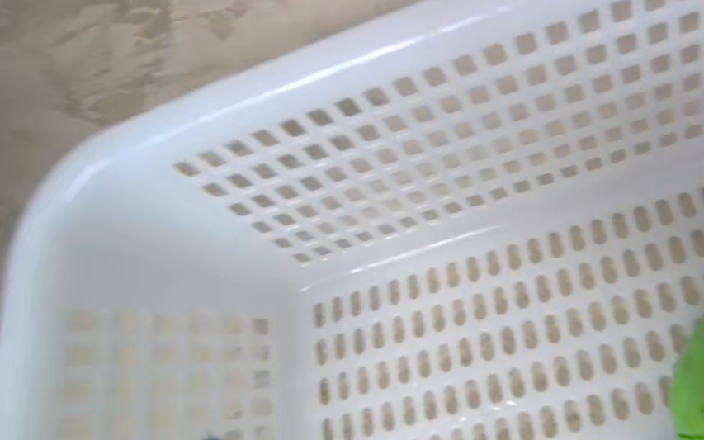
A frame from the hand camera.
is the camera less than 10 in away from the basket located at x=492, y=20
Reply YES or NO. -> YES
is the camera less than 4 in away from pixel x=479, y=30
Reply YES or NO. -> NO
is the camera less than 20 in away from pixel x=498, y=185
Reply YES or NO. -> YES
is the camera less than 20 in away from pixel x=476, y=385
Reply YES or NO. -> YES
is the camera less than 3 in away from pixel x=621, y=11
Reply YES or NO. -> NO
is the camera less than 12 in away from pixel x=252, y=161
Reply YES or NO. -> YES
